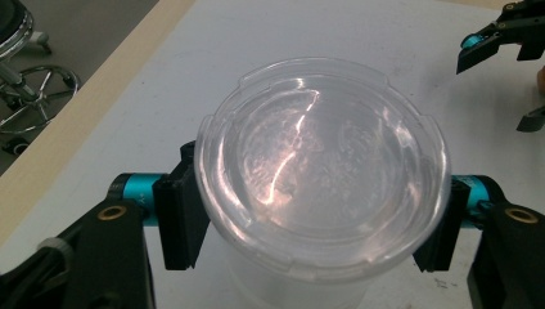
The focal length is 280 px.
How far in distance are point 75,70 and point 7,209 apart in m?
1.204

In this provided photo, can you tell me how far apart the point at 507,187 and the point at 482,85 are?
12.7cm

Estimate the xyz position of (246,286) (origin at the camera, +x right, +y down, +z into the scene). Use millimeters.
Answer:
(-20, 98, 207)

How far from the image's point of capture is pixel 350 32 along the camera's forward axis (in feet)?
1.176

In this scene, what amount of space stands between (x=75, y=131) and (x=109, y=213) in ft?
0.974

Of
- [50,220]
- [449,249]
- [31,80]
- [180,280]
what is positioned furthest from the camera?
[31,80]

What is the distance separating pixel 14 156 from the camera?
98.5 cm

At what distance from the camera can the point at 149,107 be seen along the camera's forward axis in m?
0.300

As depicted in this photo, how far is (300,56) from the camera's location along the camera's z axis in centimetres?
33.8

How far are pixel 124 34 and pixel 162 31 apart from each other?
116.8 centimetres

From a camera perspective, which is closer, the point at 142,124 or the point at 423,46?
the point at 142,124

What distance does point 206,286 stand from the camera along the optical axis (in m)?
0.210

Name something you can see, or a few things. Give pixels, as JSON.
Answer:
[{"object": "clear lid", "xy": [321, 168]}]

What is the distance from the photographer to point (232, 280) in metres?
0.211

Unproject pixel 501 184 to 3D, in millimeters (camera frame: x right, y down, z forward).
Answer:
(206, 27, 249)

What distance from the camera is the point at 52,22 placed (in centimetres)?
139.0

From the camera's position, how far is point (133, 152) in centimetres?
27.1
